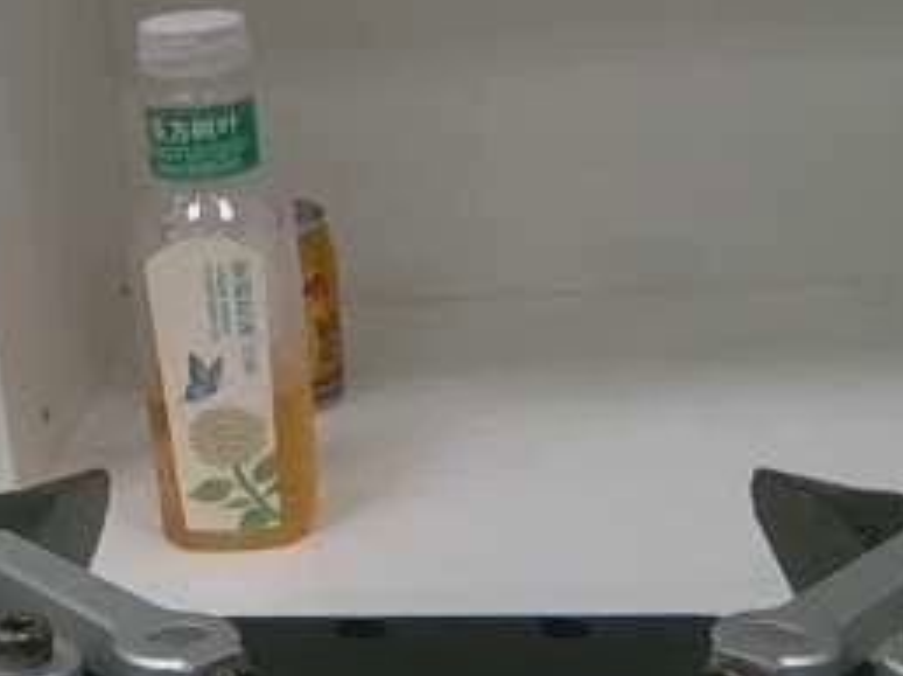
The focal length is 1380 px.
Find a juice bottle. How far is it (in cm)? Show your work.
Location: (222, 285)
Edge pixels: (188, 11), (244, 547)
Apparent size = √((244 - 188)² + (547 - 11)²) = 539 px
True size ≈ 20.4 cm
Distance from the camera = focal length · true size / apparent size = 1380 · 20.4 / 539 = 52.2 cm
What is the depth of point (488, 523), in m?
0.540
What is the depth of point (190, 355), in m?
0.505
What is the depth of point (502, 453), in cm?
59.8
